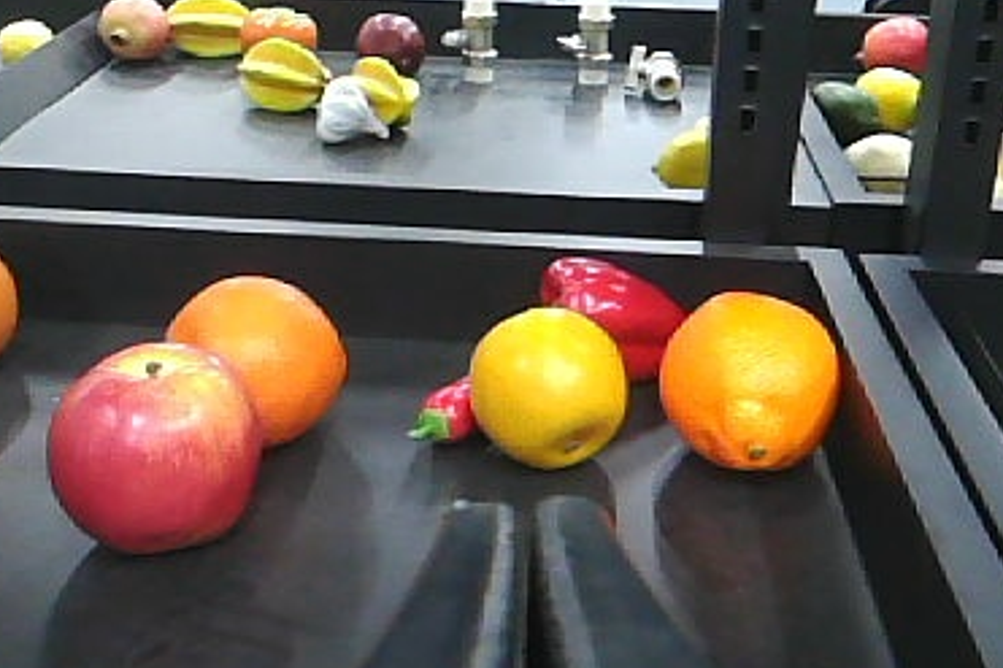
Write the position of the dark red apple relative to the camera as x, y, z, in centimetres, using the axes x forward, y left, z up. [146.0, 13.1, 25.5]
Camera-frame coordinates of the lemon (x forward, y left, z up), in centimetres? [67.5, -1.9, -5.1]
